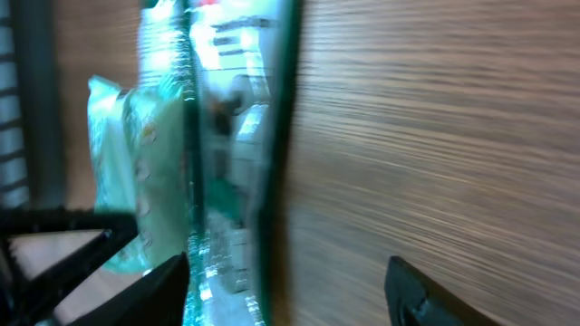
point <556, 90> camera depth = 9.3 cm
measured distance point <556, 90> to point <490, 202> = 4.2 cm
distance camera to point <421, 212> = 12.2 cm
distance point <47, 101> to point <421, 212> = 43.8 cm
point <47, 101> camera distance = 36.1 cm
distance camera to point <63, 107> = 35.0 cm
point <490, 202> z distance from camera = 10.7 cm
